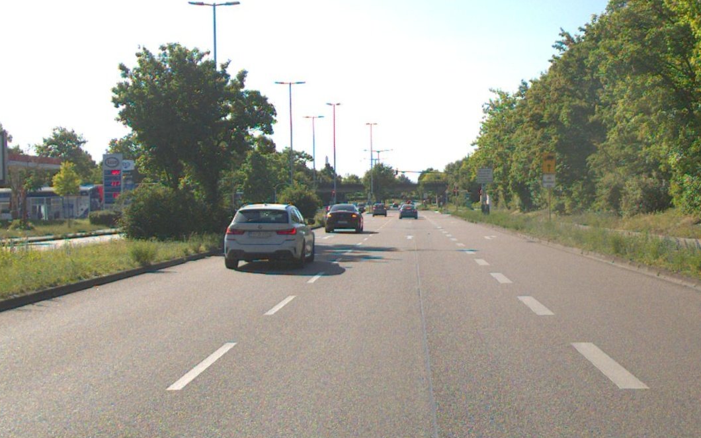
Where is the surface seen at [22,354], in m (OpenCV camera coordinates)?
(-3.32, 1.31, 11.23)

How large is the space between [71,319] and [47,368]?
4.51 metres

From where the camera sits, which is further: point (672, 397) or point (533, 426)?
point (672, 397)

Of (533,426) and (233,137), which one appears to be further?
(233,137)

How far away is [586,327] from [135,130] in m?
26.4

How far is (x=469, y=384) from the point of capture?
9.16 metres

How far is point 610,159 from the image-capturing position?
55.2 meters

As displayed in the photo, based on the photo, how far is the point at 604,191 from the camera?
54.6m

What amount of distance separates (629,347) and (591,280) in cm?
1001

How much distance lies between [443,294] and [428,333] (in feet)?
18.0

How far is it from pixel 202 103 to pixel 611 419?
3131cm

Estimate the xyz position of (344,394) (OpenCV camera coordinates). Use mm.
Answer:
(-47, 1375, 8873)

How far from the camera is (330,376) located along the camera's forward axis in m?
9.57

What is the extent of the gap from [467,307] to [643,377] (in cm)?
676

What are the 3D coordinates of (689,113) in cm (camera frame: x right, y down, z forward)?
(1185, -353, 3649)

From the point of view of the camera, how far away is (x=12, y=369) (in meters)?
10.3

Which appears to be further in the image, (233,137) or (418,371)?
(233,137)

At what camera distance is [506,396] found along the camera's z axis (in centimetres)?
854

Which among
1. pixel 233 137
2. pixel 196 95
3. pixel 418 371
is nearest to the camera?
pixel 418 371

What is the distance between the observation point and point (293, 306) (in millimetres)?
16280

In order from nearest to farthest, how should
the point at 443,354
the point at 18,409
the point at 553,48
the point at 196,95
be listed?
the point at 18,409, the point at 443,354, the point at 196,95, the point at 553,48

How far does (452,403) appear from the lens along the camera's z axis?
8.34 metres

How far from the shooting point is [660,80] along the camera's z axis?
123 ft
